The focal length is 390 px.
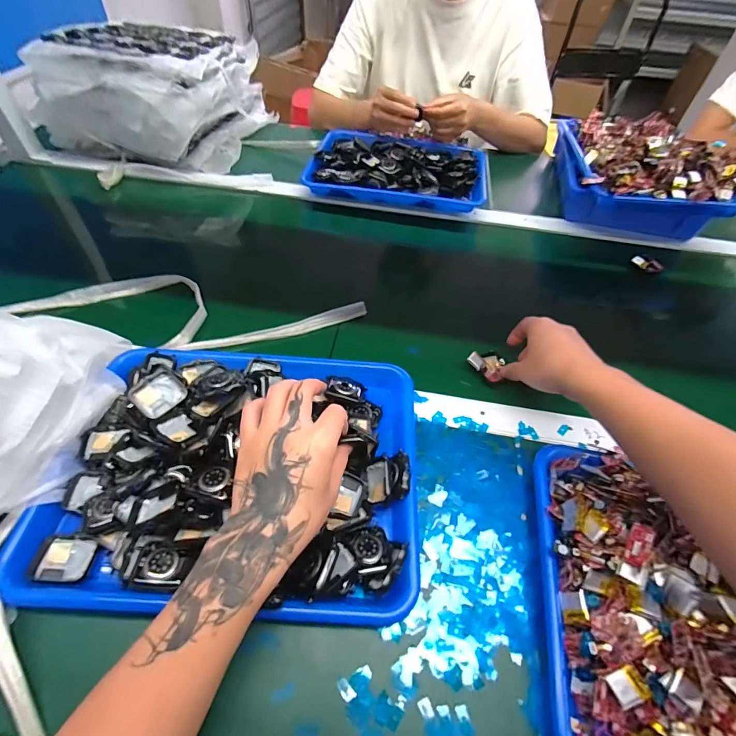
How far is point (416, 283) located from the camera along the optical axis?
1285 millimetres

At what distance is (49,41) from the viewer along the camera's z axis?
641 mm

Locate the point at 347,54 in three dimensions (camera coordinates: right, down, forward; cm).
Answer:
(-4.6, -69.1, 85.8)

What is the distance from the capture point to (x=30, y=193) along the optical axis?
2.454 feet

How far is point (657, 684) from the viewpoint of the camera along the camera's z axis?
0.266m

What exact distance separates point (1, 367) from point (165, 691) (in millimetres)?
254

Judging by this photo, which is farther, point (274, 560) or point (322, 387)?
point (322, 387)

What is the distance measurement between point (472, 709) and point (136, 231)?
987 millimetres

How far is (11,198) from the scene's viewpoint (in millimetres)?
725

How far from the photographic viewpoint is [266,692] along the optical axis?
288mm

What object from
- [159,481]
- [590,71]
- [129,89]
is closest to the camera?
[159,481]

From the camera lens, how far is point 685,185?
1.900 feet

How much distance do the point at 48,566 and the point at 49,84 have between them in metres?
0.774

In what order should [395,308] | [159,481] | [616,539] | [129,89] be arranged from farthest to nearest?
[395,308], [129,89], [159,481], [616,539]

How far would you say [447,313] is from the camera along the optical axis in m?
1.202

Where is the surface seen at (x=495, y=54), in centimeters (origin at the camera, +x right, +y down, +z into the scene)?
(26.3, -64.5, 80.2)

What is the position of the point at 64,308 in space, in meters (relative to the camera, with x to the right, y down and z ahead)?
(-0.399, -0.078, 0.512)

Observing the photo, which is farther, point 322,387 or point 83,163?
point 83,163

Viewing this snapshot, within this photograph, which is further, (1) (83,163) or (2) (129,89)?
(1) (83,163)

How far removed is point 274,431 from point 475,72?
3.000 feet

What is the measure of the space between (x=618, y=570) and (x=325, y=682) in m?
0.240

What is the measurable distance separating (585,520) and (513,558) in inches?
2.86

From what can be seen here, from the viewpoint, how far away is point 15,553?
0.312m
